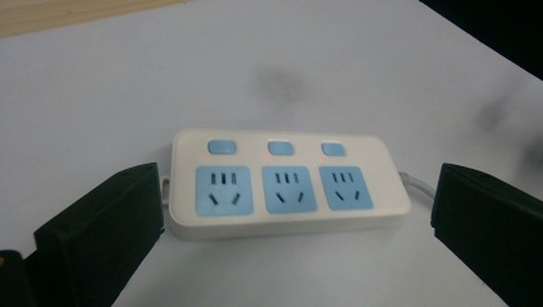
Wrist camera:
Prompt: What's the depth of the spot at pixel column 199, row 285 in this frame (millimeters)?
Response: 170

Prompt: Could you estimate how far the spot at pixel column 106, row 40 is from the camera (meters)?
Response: 0.26

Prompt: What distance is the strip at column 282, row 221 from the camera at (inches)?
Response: 7

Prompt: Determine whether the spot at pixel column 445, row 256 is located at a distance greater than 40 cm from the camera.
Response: no

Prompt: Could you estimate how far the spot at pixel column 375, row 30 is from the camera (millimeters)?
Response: 388

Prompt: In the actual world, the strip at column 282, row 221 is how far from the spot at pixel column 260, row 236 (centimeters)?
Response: 3

